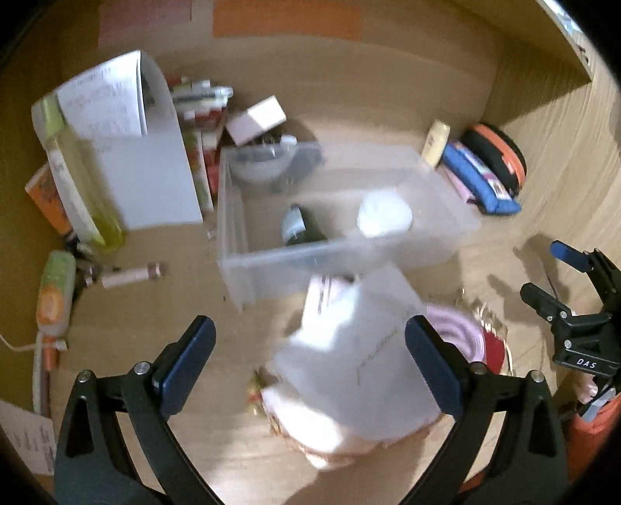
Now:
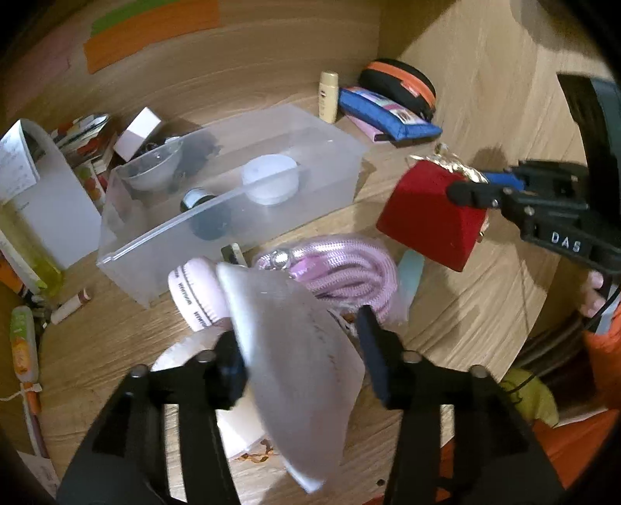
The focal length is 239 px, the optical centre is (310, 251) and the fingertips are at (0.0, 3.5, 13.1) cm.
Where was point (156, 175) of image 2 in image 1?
[264, 170]
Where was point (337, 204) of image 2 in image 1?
[436, 262]
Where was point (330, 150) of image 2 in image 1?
[442, 208]
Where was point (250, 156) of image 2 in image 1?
[358, 182]
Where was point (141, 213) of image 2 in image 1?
[241, 204]
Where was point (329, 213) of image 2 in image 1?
[425, 267]
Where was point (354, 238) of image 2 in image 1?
[457, 310]
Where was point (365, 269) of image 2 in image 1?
[460, 339]
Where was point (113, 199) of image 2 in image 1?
[226, 184]
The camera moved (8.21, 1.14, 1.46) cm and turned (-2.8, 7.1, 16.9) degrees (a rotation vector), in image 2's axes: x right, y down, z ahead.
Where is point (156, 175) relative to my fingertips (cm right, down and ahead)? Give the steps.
In image 1: (264, 170)
Lens distortion: too large to triangulate
Depth ≈ 25.1 cm
Right of the camera ≈ -19.8 cm
Down from the camera ≈ -9.9 cm
Offset = (right, down, depth) - fingertips = (-19.8, -9.9, 25.1) - (0.0, 3.5, 13.1) = (-19.8, -13.4, 12.0) cm
If I closed now, would that point be between the fingertips? no
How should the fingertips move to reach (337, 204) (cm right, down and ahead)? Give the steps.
In image 1: (436, 262)
Lens distortion: too large to triangulate
Depth ≈ 25.2 cm
Right of the camera ≈ 2.8 cm
Down from the camera ≈ -5.1 cm
Offset = (right, down, depth) - fingertips = (2.8, -5.1, 25.2) - (0.0, 3.5, 13.1) = (2.8, -8.6, 12.1) cm
If I closed now, would that point be between the fingertips? no
